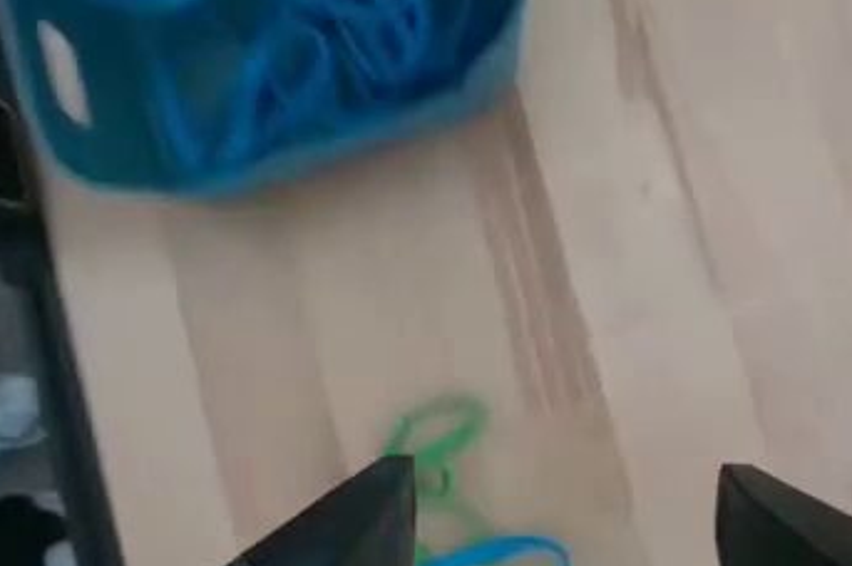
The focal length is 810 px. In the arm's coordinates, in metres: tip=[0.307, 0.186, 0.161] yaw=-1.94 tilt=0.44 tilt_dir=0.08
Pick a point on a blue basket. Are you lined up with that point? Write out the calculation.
Blue basket: at (115, 150)
Going straight down, the gripper lands at: (624, 426)
Offset right in the image ≈ -0.161 m
Offset up in the image ≈ 0.089 m
Image right, in the arm's axes = (cos(yaw), sin(yaw)) = (cos(-1.94), sin(-1.94)) = (-0.361, -0.933)
Image up, in the arm's axes = (-sin(yaw), cos(yaw)) = (0.933, -0.361)
Move = offset right · image right + offset up · image up = -0.161 · (-0.361, -0.933) + 0.089 · (0.933, -0.361) = (0.141, 0.118) m
Goal = tip + move = (0.307, 0.186) + (0.141, 0.118) = (0.448, 0.304) m
Distance to move = √(0.141² + 0.118²) = 0.184 m
Lined up (within 0.02 m)? 0.184 ≥ 0.02, so no
